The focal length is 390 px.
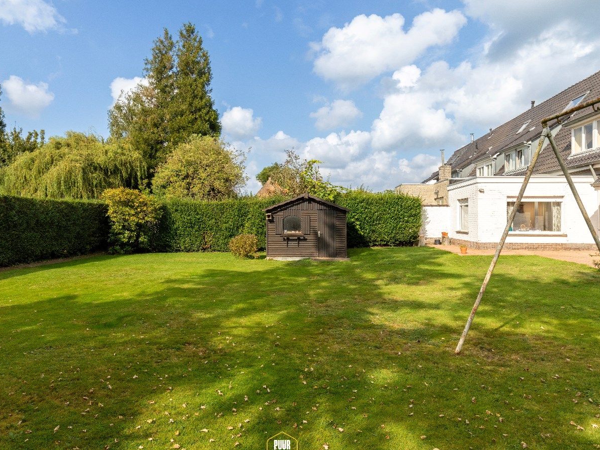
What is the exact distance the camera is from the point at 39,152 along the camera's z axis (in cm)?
2374

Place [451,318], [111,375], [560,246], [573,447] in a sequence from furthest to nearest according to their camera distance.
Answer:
[560,246], [451,318], [111,375], [573,447]

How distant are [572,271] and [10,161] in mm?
38020

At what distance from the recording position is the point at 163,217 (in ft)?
73.0

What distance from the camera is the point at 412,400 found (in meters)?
4.28

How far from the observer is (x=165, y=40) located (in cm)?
3981

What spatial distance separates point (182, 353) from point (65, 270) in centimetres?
1092

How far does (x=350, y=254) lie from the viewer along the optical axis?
19.9 metres

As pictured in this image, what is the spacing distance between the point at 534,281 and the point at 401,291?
4.03 meters

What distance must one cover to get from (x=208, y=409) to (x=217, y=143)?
31346 mm

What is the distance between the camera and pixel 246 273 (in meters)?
13.7

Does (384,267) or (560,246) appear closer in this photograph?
(384,267)

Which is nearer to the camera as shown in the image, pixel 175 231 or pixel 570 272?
pixel 570 272

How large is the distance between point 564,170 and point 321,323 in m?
4.74

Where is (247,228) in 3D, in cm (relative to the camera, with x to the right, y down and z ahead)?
(-313, 19, 2250)

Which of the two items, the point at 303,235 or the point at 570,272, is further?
the point at 303,235

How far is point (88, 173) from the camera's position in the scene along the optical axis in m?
23.9

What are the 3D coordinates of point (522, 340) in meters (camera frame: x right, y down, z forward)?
(3.51, 1.82, 6.36)

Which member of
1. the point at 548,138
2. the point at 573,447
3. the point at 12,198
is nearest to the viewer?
the point at 573,447

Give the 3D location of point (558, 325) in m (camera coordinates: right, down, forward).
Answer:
(4.52, 1.76, 7.09)

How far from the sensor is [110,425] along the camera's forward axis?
370 centimetres

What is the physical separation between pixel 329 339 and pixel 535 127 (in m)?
24.9

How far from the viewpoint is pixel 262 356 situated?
5566 mm
